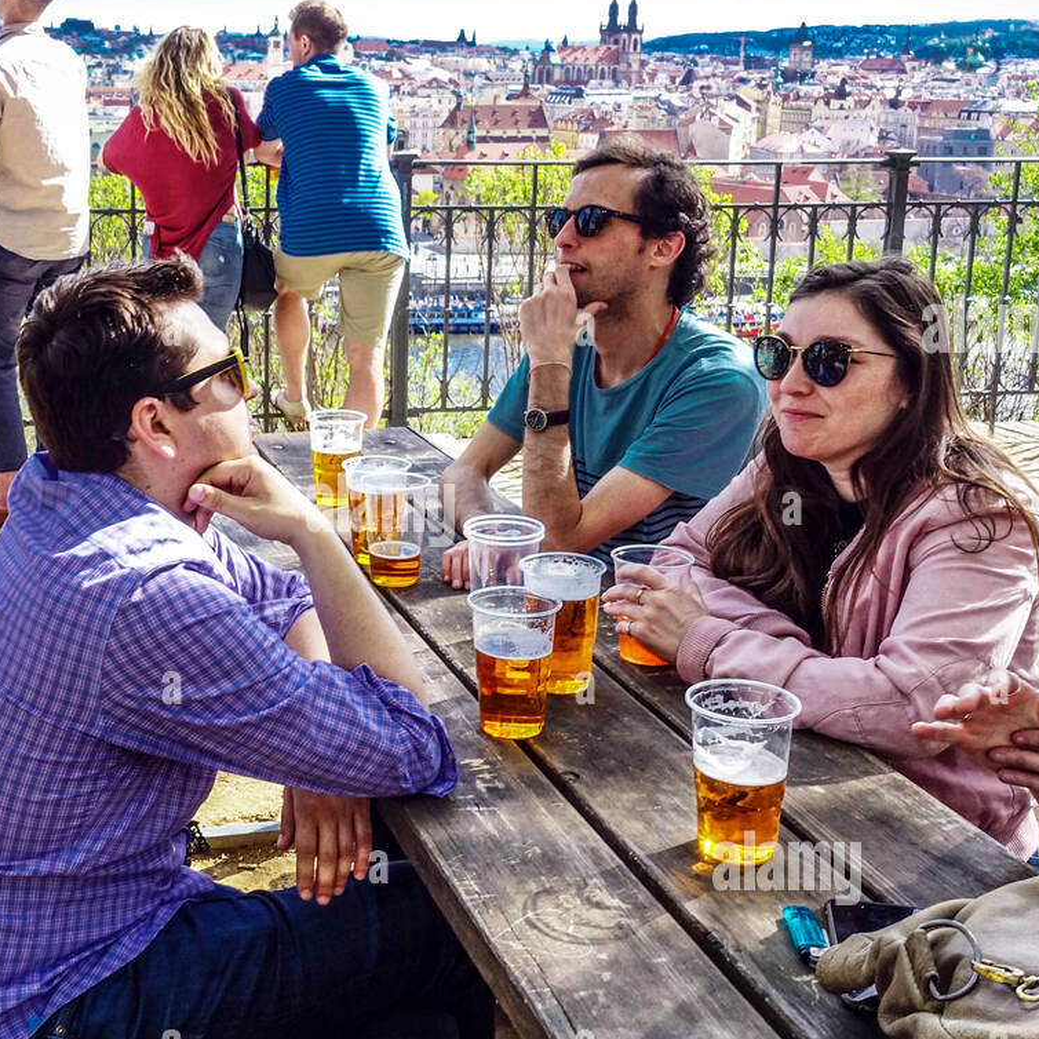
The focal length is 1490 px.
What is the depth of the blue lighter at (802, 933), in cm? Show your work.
Edge pixels: (788, 905), (816, 964)
True span ≈ 6.3 cm
Span in pixels = sqrt((816 - 788)^2 + (964 - 905)^2) = 65 px
Distance from the camera = focal length * true span / span in pixels = 1490 * 6.3 / 65 = 144.4 cm
